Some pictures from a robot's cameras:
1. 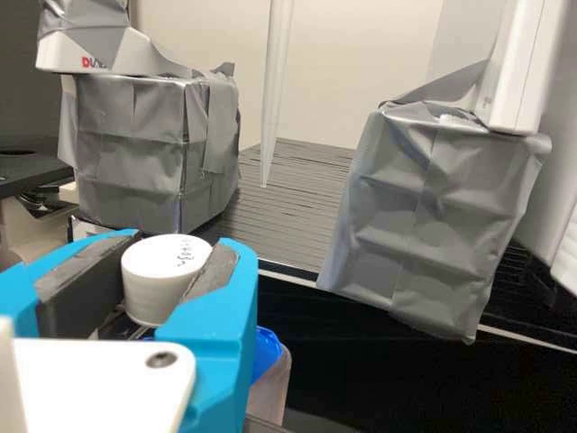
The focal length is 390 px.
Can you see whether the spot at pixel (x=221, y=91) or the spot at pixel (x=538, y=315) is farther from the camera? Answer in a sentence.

Measured from the camera, the farther of the spot at pixel (x=221, y=91) and the spot at pixel (x=538, y=315) is the spot at pixel (x=221, y=91).

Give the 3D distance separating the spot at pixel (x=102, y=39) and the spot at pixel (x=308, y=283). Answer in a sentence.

Measured in 3D, the distance from the spot at pixel (x=102, y=39) to the spot at pixel (x=308, y=283) is 8.9in.

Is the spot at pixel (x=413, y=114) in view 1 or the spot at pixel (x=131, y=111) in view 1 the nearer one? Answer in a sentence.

Between the spot at pixel (x=413, y=114) in view 1 and the spot at pixel (x=131, y=111) in view 1, the one more in the foreground is the spot at pixel (x=413, y=114) in view 1.

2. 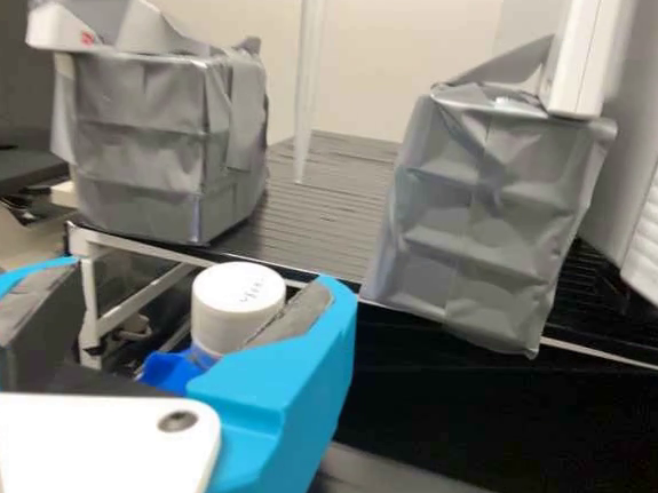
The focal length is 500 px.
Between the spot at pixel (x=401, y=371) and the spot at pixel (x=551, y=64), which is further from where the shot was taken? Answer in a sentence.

In this photo, of the spot at pixel (x=551, y=64) and the spot at pixel (x=401, y=371), the more distant one is the spot at pixel (x=401, y=371).

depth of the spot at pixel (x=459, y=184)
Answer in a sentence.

The distance between the lens and the spot at pixel (x=459, y=184) is 9.2in.

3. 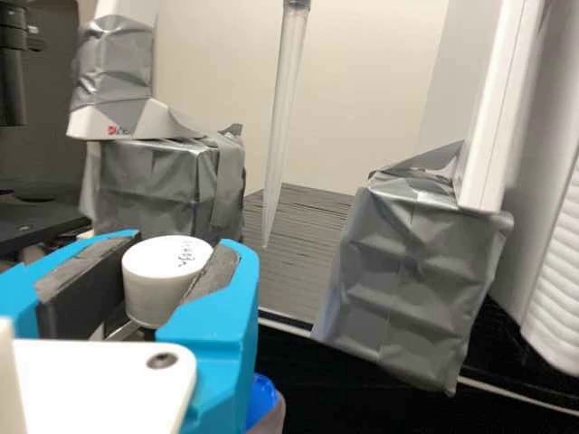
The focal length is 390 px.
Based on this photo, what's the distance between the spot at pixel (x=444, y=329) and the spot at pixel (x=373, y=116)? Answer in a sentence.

The vector from the spot at pixel (x=444, y=329) to the spot at pixel (x=373, y=116) has a length of 23.7in.

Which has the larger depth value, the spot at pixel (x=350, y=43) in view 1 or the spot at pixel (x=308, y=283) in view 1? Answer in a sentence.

When the spot at pixel (x=350, y=43) in view 1 and the spot at pixel (x=308, y=283) in view 1 are compared by camera distance, the farther is the spot at pixel (x=350, y=43) in view 1.

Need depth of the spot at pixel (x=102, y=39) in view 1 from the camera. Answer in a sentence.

The spot at pixel (x=102, y=39) in view 1 has a depth from the camera of 11.0in.

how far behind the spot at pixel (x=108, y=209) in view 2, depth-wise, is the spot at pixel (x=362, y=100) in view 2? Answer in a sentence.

The front-to-back separation from the spot at pixel (x=108, y=209) in view 2 back to the spot at pixel (x=362, y=100) in view 2 is 18.8in.

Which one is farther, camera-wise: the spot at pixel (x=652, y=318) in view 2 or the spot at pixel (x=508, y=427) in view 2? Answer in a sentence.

Given the spot at pixel (x=652, y=318) in view 2 and the spot at pixel (x=508, y=427) in view 2, the farther one from the lens is the spot at pixel (x=508, y=427) in view 2.

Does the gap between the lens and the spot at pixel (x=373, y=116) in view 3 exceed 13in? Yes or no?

Yes

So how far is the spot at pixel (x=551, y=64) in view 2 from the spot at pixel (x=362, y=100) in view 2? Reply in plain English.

Straight-line distance, the spot at pixel (x=551, y=64) in view 2 to the spot at pixel (x=362, y=100) in view 2: 23.2in.

